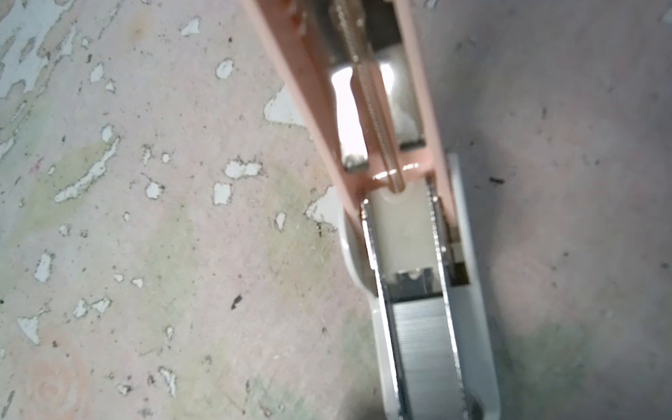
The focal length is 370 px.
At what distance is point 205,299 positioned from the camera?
12.3 cm

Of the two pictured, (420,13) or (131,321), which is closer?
(420,13)

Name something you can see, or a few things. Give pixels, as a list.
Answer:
- staples (425, 357)

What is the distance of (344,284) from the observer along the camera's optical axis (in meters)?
0.11

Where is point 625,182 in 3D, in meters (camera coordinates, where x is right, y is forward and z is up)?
(0.067, 0.087, 0.006)

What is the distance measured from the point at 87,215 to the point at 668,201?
7.25 inches

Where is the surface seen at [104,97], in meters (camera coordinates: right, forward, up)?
(-0.093, 0.154, 0.041)

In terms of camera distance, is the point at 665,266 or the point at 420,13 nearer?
the point at 665,266

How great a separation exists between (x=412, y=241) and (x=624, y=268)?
0.05 m

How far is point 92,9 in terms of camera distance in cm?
16.4

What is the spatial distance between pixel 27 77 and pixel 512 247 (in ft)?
0.69

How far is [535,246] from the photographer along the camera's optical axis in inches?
3.60

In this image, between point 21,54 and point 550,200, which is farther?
point 21,54

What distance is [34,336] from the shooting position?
0.15m

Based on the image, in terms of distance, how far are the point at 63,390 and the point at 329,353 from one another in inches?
4.49

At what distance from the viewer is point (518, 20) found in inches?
4.00

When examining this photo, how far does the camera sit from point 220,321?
0.393 feet

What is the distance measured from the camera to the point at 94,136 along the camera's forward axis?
0.15m
